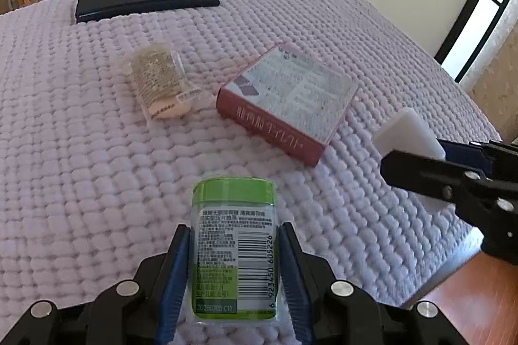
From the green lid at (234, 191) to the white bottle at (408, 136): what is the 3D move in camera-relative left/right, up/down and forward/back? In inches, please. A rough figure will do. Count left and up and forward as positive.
-3, +1, +0

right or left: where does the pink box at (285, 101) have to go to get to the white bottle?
right

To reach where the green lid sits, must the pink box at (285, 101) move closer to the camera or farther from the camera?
closer

